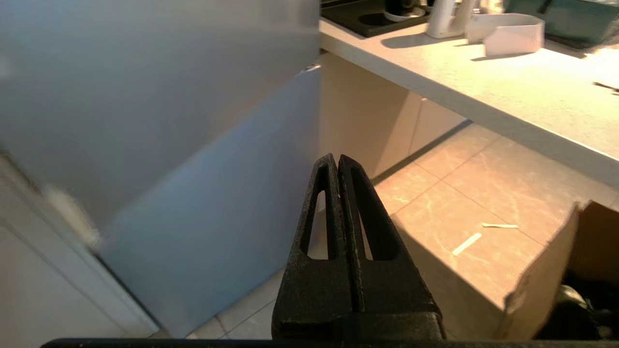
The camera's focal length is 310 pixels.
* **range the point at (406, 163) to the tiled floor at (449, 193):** 10.2 in.
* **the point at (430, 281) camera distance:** 46.2 in.
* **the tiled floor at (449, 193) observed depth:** 58.4 in.
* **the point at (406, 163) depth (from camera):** 64.3 in.
